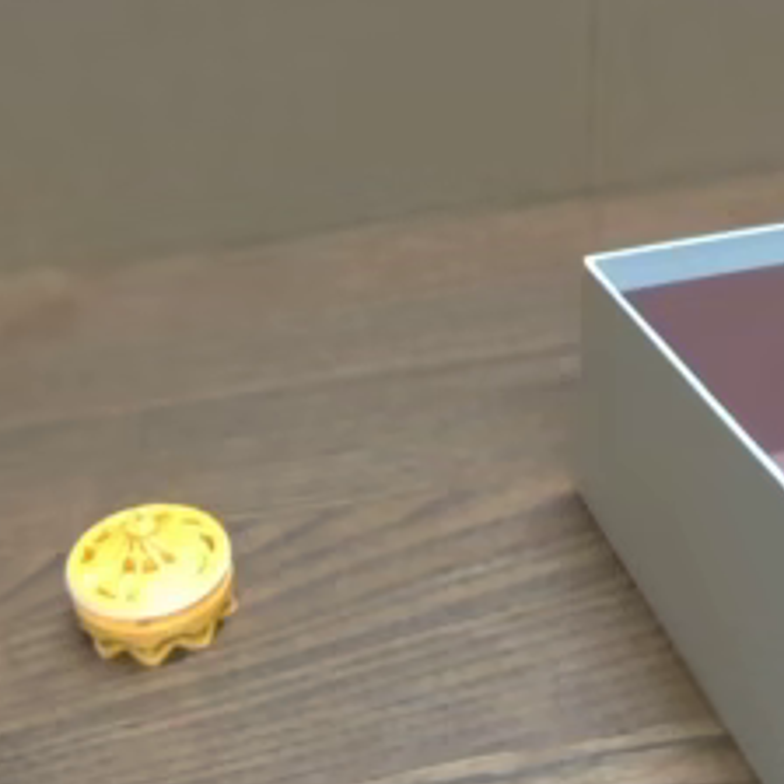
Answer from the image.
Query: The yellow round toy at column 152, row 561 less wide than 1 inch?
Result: No.
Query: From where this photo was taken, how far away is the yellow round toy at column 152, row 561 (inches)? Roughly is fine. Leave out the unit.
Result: 14
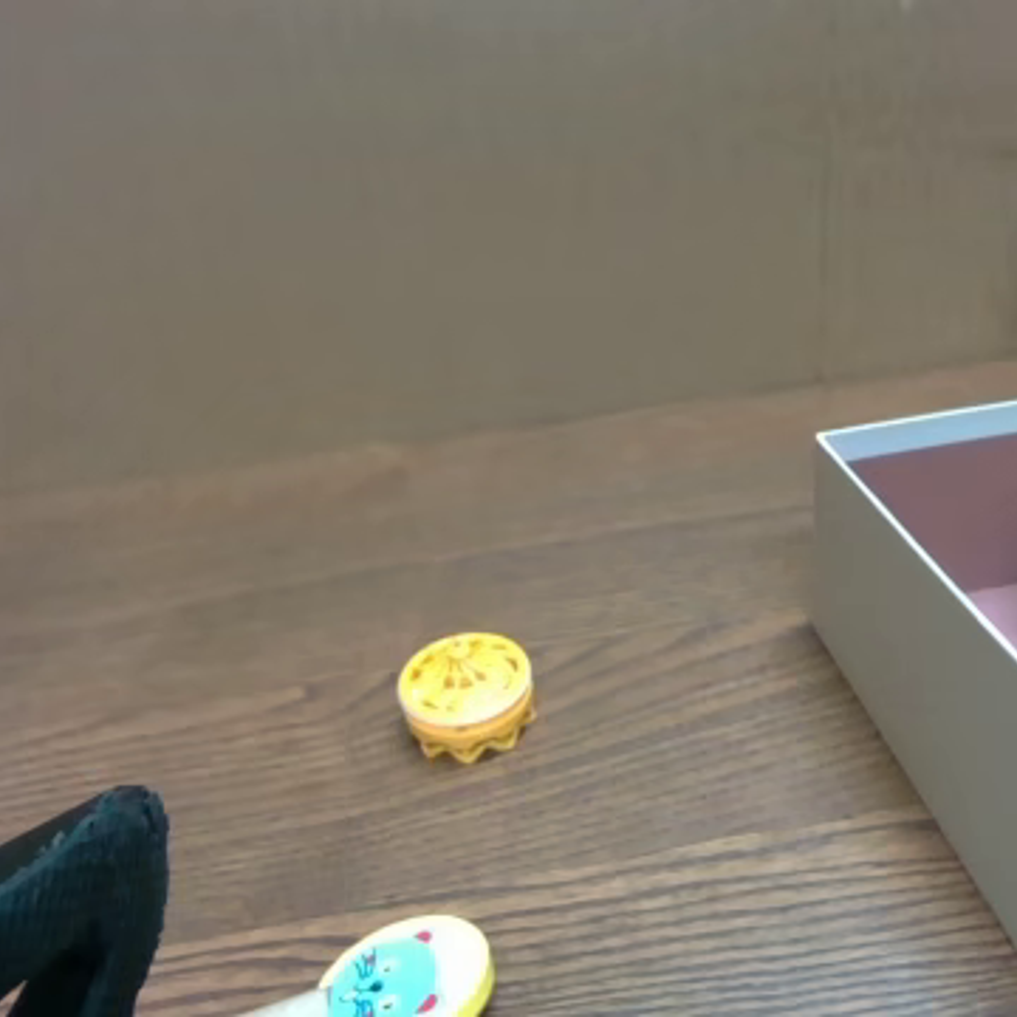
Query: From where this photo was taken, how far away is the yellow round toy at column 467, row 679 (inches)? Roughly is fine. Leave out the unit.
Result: 14
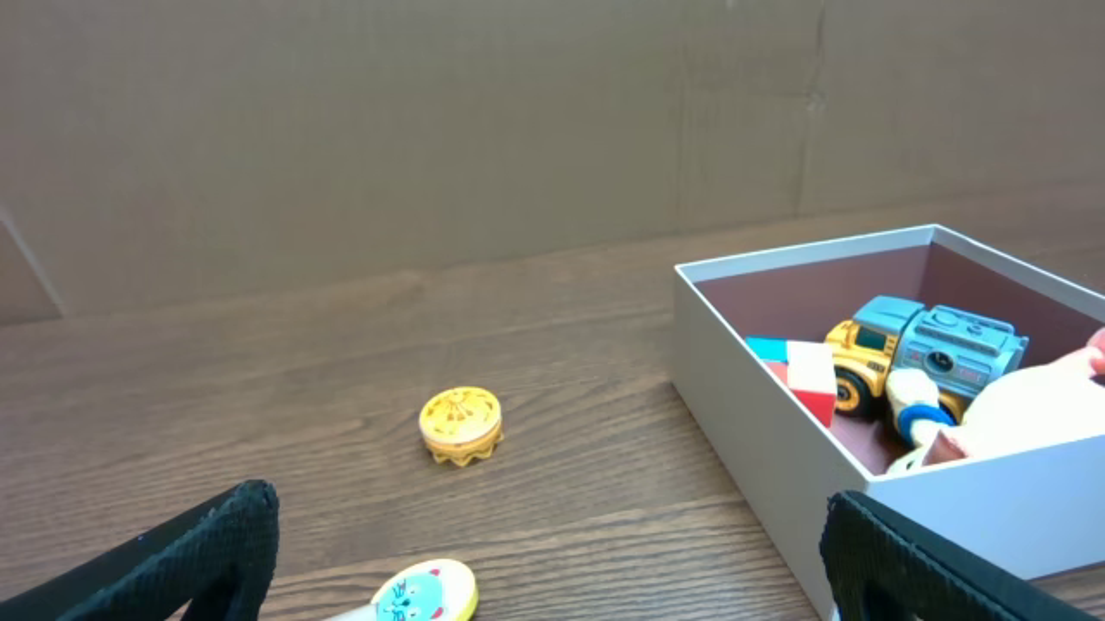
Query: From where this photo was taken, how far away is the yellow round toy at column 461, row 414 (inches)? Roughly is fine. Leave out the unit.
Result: 14
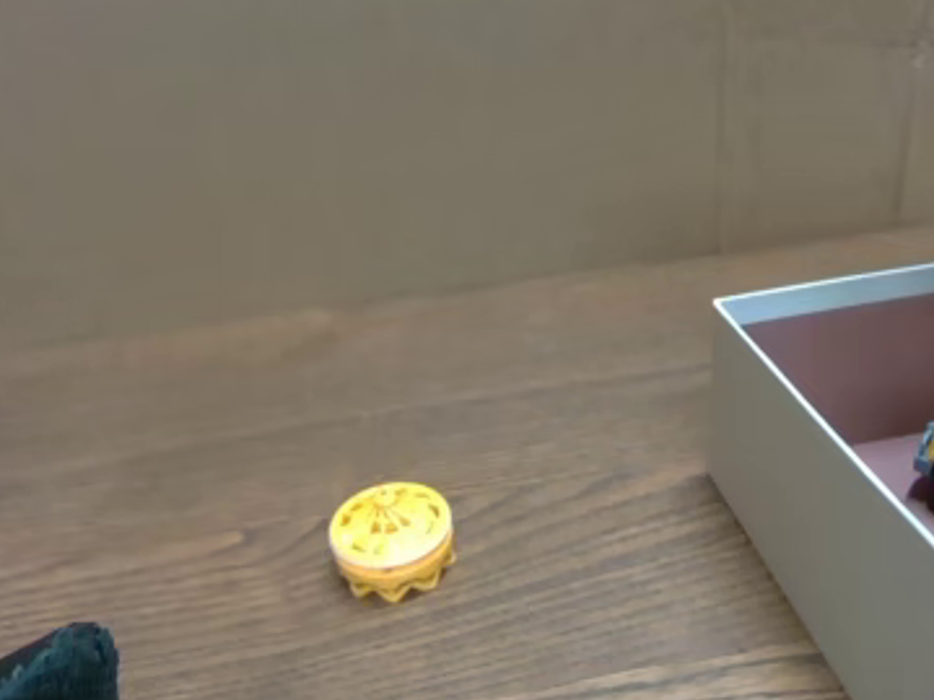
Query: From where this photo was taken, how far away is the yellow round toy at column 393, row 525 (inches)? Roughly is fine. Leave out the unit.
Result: 14
